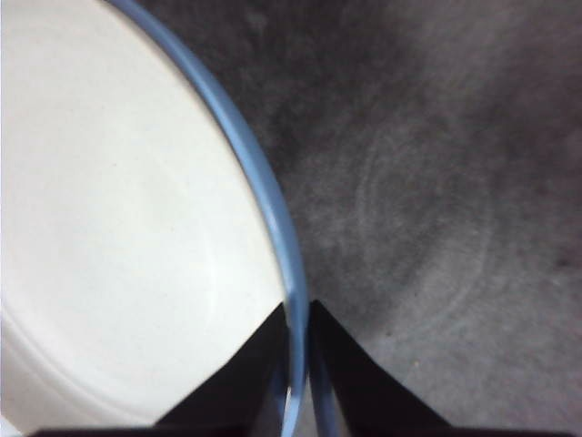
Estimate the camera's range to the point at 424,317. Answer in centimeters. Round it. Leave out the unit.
17
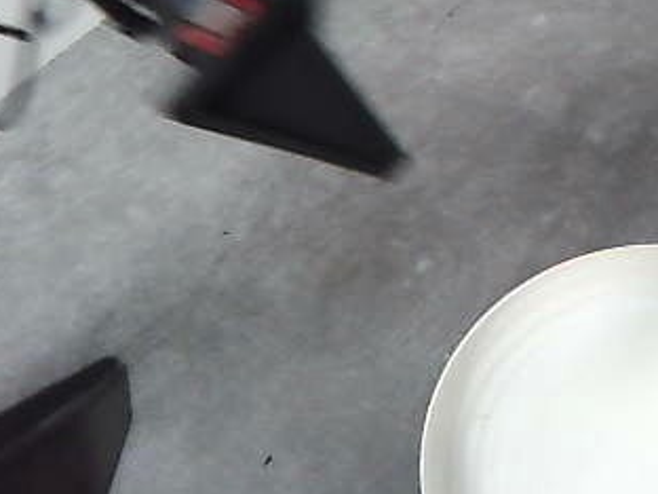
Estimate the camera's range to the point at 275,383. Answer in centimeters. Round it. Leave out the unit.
54
